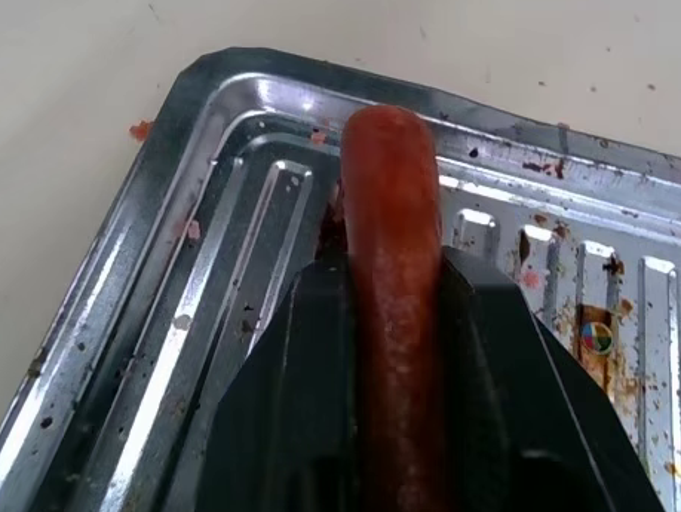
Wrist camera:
Question: Work out which of the reddish-brown sausage @ (390, 226) and the ridged silver tray @ (232, 83) is closer to the camera.
Answer: The reddish-brown sausage, I think.

Question: From the camera, how far is the point at (80, 316) (metres)?
Answer: About 0.101 m.

Question: Looking at this photo, is the point at (199, 254) farther from the camera than the point at (435, 21)? Yes or no?
Answer: No.

Question: Report the depth value at the point at (17, 315). I need it in metres.
Answer: It's roughly 0.104 m from the lens.

Question: From where the camera stands, is the point at (350, 33) or the point at (205, 159) closer?
Answer: The point at (205, 159) is nearer the lens.

